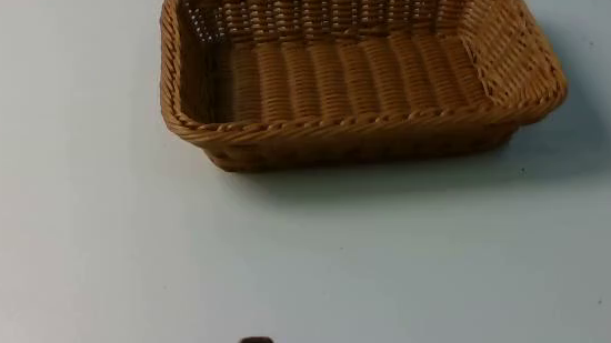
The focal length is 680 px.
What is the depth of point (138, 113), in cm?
57.2
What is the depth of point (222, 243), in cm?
48.6
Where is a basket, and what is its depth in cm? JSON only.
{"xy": [354, 64], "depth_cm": 60.4}
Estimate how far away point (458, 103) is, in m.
0.572
